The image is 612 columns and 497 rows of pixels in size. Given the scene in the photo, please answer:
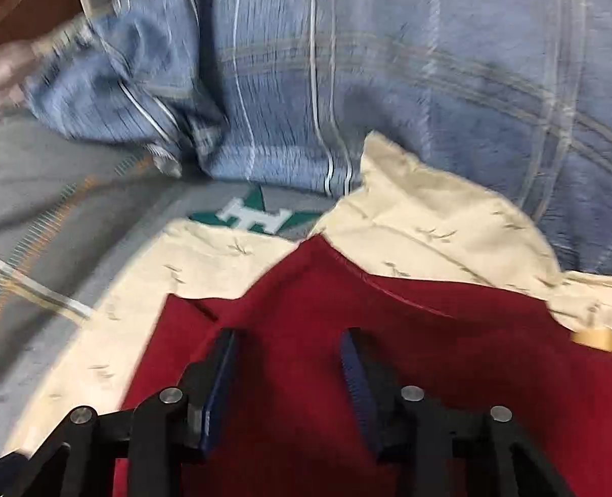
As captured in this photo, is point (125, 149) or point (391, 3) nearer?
point (391, 3)

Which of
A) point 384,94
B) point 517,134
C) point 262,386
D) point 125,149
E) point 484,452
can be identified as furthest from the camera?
point 125,149

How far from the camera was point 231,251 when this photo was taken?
0.19 metres

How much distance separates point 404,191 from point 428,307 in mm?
83

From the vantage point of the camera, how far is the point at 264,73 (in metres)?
0.20

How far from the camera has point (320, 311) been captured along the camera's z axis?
0.13 metres

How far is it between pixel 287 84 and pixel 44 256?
0.23m

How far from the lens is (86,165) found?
20.6cm

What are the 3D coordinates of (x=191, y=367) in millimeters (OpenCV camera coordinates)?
(-34, 36, 86)

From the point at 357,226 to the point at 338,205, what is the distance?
28 mm

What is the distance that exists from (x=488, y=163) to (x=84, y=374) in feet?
0.87

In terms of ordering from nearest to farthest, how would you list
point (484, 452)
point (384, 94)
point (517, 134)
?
point (484, 452) → point (517, 134) → point (384, 94)

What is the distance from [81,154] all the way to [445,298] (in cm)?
28.2

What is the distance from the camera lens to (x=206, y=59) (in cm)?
21.2

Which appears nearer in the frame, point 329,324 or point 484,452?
point 484,452

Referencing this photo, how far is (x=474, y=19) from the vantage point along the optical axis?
116 mm

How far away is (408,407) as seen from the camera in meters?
0.07

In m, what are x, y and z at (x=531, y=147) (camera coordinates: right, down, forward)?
(0.124, -0.055, 0.130)

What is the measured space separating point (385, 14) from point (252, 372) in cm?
19.6

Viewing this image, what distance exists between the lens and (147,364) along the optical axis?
12.7 cm

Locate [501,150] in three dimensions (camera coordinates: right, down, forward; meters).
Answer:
(0.109, -0.054, 0.142)

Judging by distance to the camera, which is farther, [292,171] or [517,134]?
[292,171]

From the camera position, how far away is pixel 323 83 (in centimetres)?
17.9
